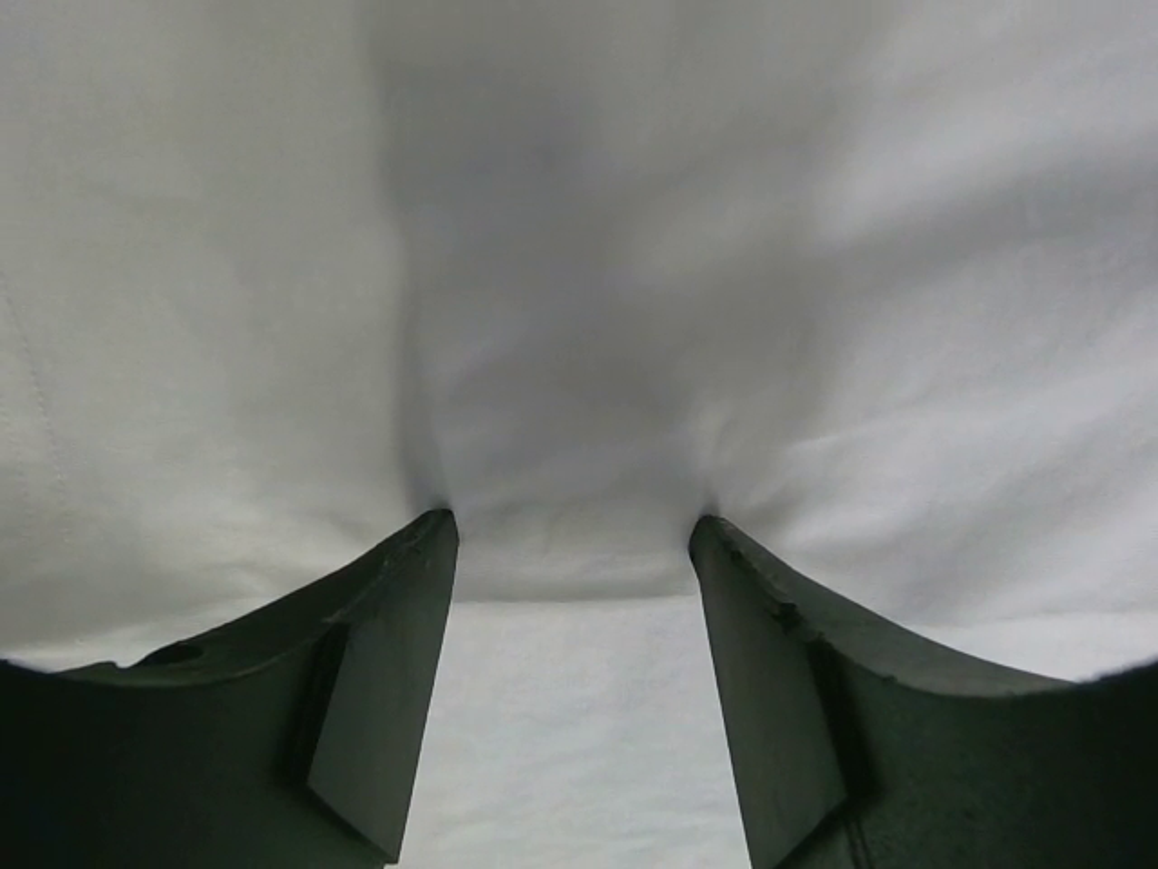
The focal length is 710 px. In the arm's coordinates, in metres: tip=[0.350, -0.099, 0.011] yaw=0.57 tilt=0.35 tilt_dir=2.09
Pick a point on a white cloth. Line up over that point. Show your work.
White cloth: pixel (793, 267)
Going straight down, the gripper lands at: (572, 523)
Gap right in the picture ~ 0.039 m
Gap up in the picture ~ 0.057 m
Picture right, in the arm's axes = (cos(yaw), sin(yaw)) = (cos(0.57), sin(0.57)) = (0.842, 0.540)
Picture up, in the arm's axes = (-sin(yaw), cos(yaw)) = (-0.540, 0.842)
Move = gap right * picture right + gap up * picture up = 0.039 * (0.842, 0.540) + 0.057 * (-0.540, 0.842) = (0.002, 0.069) m
New position = tip + move = (0.350, -0.099) + (0.002, 0.069) = (0.352, -0.030) m
Distance to move = sqrt(0.002**2 + 0.069**2) = 0.069 m
Lined up already (within 0.02 m)? 0.069 >= 0.02, so no
